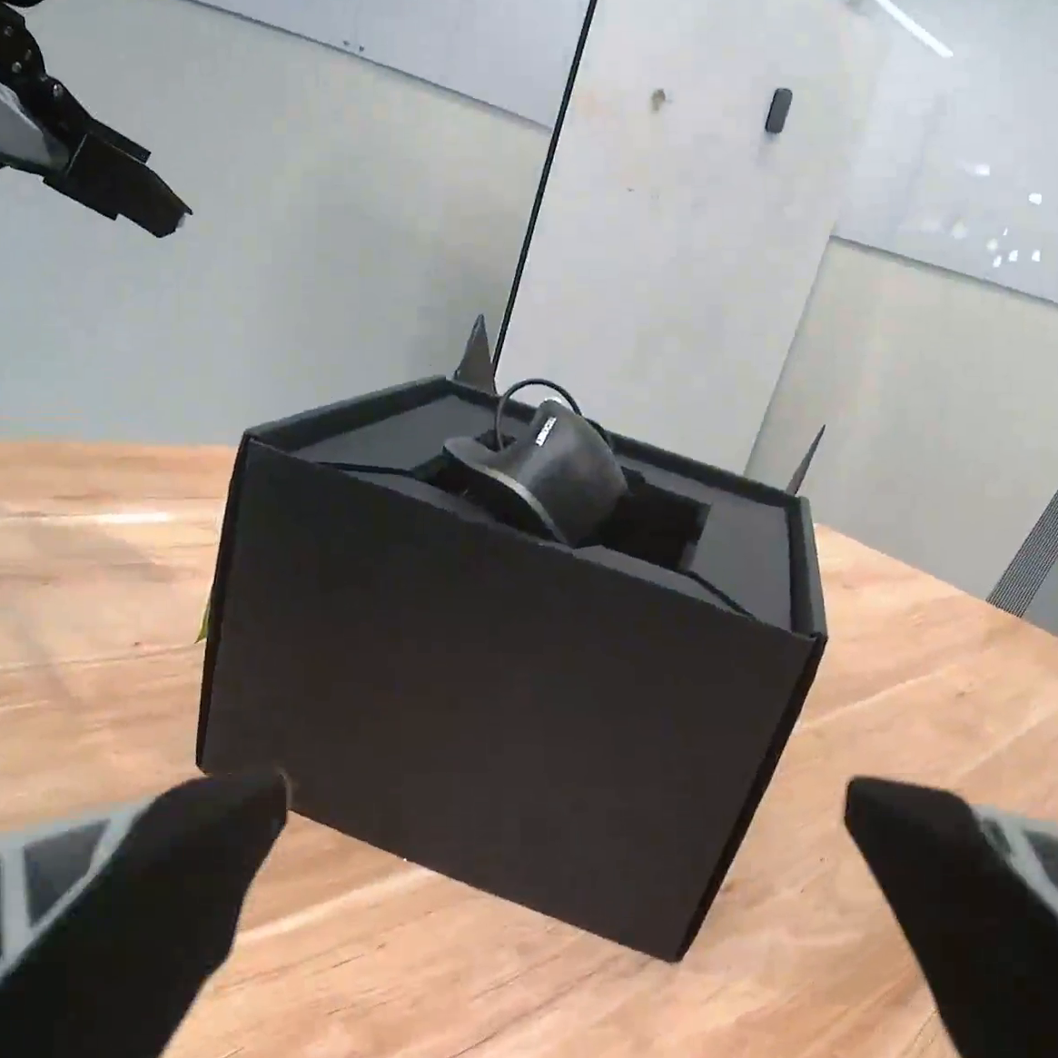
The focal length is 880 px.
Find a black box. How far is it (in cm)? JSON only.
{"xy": [548, 722], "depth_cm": 31.8}
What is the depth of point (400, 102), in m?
1.975
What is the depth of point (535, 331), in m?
2.232
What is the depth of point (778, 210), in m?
2.640
